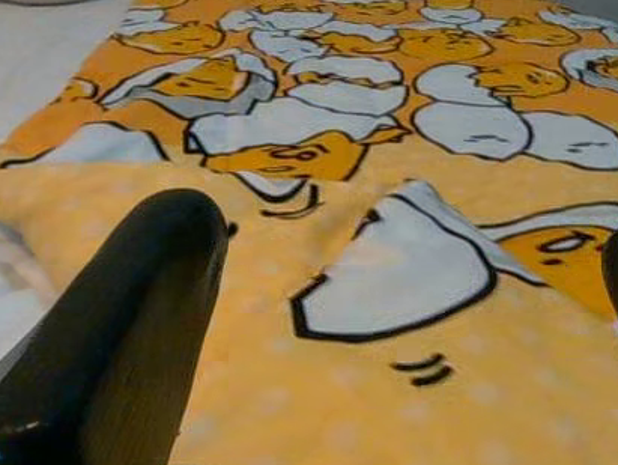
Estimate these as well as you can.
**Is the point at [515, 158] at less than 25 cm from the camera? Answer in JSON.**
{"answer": false}

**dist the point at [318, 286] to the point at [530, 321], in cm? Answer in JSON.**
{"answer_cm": 9.7}

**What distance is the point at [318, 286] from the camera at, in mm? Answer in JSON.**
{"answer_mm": 288}

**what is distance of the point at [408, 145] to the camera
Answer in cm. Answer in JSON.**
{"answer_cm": 52.0}

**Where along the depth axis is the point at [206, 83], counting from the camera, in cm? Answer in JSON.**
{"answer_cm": 63.8}

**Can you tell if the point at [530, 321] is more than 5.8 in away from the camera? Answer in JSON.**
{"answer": true}

